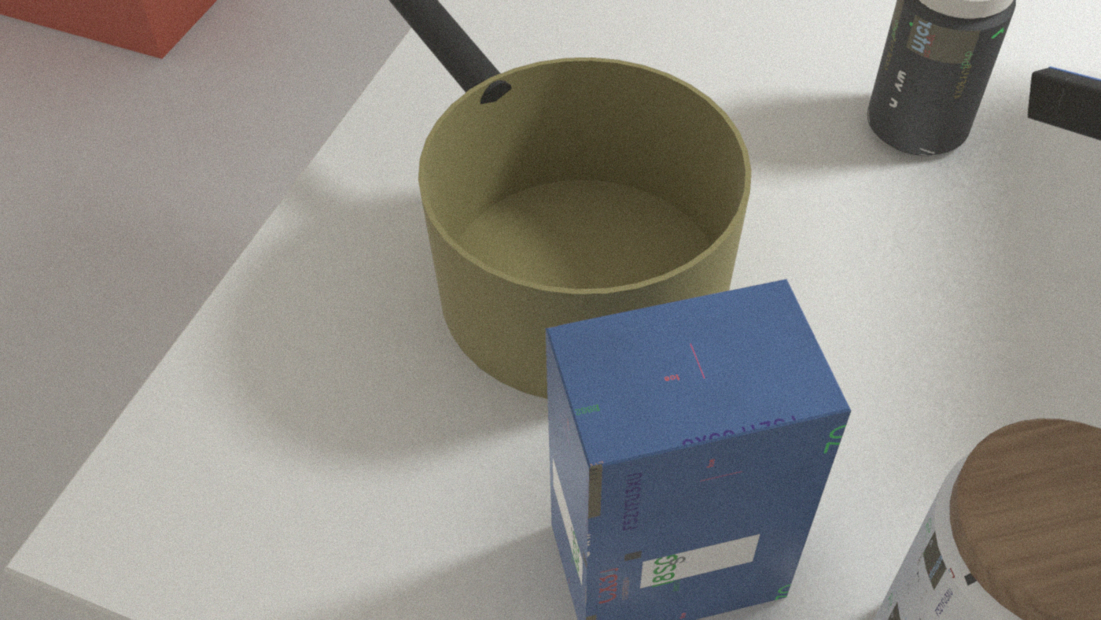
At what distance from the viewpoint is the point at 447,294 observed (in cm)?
60.4

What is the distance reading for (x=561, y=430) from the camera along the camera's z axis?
45.4 centimetres

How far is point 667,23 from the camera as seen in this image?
2.648 ft

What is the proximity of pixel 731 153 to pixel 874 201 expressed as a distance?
13.5cm

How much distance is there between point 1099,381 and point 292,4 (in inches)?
69.37

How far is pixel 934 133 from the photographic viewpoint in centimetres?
69.9

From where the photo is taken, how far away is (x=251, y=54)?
2.00 m

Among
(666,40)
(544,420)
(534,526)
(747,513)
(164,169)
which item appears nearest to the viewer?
(747,513)

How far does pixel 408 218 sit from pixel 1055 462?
0.41m

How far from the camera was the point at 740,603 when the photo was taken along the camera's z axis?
53.2 cm

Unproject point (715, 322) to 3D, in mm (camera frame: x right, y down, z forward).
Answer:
(63, 5, 440)

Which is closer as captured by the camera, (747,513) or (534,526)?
(747,513)

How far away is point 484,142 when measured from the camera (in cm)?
65.4

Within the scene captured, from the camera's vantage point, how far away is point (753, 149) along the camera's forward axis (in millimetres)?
728

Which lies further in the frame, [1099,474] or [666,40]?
[666,40]

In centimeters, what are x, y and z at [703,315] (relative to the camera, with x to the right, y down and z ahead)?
(5.9, 0.2, 44.2)

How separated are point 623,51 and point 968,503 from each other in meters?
0.47
